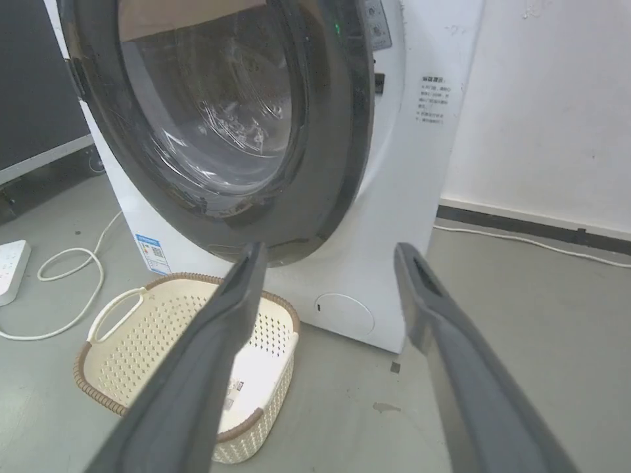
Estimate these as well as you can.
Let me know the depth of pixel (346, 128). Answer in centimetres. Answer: 31.5 centimetres
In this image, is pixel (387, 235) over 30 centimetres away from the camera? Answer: Yep
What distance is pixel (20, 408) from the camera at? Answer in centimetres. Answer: 54.6 centimetres
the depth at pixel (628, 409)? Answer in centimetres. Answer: 51.4 centimetres
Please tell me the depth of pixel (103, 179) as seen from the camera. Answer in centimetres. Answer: 126.0 centimetres
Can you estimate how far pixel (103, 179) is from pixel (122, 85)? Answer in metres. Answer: 0.964 metres
